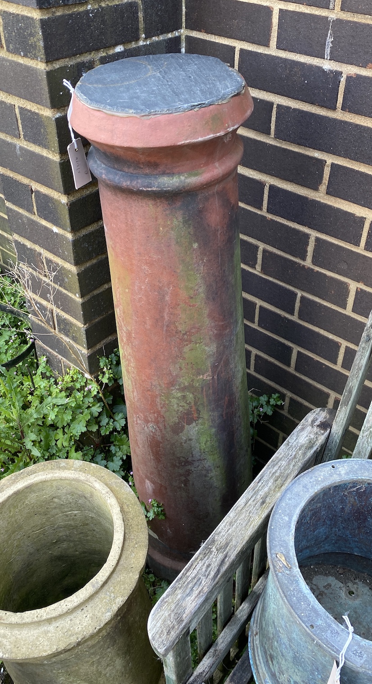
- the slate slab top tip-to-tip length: 0.25 m
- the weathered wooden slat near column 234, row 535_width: 0.06 m
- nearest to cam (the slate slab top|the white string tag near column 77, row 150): The slate slab top
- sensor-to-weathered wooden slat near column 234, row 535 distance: 1.30 m
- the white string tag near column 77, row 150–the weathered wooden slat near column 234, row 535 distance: 0.72 m
